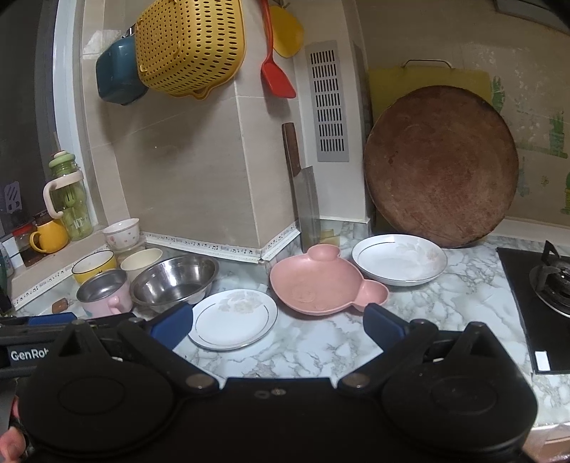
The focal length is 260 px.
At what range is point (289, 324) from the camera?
16.08 inches

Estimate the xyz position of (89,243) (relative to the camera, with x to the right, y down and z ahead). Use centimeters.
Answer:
(-53.1, 0.4, 60.8)

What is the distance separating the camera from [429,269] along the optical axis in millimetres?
478

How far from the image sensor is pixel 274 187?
20.73 inches

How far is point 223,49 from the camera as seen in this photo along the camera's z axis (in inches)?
12.51

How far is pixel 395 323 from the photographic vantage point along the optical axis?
0.10 metres

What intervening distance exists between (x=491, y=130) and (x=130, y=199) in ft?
3.04

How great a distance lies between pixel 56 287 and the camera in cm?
50.9

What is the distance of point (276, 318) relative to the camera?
0.41 m

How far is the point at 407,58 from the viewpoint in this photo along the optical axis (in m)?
0.50

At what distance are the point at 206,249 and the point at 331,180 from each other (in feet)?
1.10

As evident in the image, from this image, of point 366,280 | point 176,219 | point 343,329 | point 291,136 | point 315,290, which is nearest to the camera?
point 343,329

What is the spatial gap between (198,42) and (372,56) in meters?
0.49

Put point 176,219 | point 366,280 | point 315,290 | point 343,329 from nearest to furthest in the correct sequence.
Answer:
point 343,329 → point 366,280 → point 315,290 → point 176,219

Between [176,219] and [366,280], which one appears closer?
[366,280]

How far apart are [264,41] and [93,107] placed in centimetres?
50.8

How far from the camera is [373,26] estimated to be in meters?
0.50

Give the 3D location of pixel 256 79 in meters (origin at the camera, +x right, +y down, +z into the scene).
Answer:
(-0.042, -0.301, 0.427)

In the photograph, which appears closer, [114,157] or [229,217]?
[229,217]

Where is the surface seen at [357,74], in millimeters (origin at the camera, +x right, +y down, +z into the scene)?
(177, -380, 499)

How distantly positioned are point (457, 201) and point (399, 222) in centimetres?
15.1

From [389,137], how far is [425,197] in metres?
0.16

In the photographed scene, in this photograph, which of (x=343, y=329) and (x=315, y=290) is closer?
(x=343, y=329)
